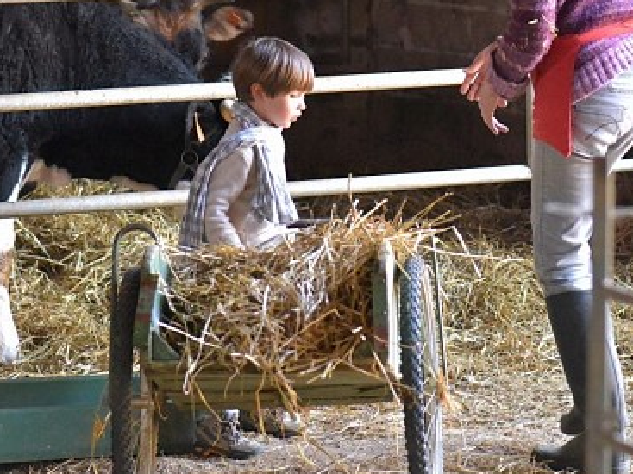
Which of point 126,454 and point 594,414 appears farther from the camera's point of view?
point 126,454

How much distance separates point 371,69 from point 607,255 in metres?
15.3

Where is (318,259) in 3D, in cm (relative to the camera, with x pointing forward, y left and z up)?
(730, 0, -5)

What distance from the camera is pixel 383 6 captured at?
1988cm

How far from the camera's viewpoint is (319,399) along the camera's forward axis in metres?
7.32

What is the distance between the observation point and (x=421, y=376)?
7.35 metres

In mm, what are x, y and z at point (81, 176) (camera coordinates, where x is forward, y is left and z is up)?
(12105, 827, 213)

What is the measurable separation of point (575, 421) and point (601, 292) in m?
3.65

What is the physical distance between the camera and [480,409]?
989cm

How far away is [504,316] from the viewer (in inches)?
455

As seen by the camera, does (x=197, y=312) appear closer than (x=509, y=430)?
Yes

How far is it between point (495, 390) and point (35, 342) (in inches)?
75.0

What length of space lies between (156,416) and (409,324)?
748mm

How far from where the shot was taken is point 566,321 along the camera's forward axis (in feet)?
26.9

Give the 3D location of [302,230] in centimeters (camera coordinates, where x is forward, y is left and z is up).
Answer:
(769, 3, 2)

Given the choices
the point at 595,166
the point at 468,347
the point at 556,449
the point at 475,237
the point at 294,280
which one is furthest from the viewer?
the point at 475,237

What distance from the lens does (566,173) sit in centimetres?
808

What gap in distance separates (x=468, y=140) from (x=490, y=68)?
33.6 feet

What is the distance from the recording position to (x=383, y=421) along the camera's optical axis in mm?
9610

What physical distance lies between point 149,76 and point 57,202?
2103 millimetres

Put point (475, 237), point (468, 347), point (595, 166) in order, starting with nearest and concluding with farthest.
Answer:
point (595, 166), point (468, 347), point (475, 237)

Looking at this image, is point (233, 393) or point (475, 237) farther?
point (475, 237)

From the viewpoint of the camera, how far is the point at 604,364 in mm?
4924
